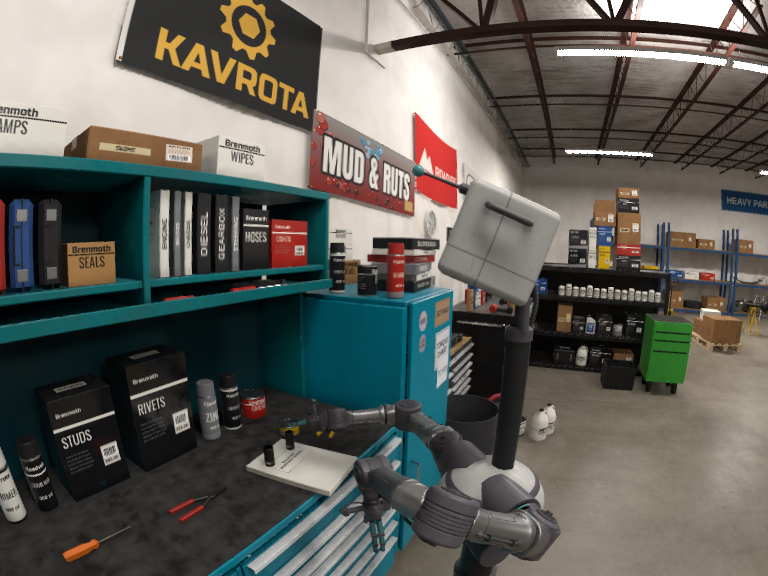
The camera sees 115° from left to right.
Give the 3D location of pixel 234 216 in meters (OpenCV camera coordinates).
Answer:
(-0.464, -0.222, 1.115)

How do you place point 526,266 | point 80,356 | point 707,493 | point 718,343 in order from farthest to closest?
point 718,343, point 707,493, point 80,356, point 526,266

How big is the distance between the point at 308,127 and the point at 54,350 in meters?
1.94

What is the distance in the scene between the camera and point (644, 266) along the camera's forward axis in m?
9.79

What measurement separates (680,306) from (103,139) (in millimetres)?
13015

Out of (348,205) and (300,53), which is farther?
(348,205)

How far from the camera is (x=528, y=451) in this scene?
2.86 metres

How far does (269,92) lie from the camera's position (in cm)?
191.1

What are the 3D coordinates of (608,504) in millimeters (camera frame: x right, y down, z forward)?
(1526, 1472, 2007)

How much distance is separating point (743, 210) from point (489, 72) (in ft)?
34.04

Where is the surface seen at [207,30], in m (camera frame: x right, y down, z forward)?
(-0.868, -1.267, 1.451)

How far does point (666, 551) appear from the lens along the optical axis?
1429 mm

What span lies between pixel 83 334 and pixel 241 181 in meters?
0.70

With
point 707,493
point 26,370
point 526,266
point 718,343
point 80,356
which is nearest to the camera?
point 526,266

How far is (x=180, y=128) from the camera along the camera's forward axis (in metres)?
1.48

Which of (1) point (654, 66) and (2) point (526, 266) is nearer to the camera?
(2) point (526, 266)

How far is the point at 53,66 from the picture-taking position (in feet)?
2.88

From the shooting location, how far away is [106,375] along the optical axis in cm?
100.1

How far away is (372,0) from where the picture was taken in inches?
109.27

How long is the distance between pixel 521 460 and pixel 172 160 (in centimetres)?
302.5

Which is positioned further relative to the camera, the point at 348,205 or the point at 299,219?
the point at 348,205

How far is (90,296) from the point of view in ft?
3.12

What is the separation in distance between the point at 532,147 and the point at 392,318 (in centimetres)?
1114.6
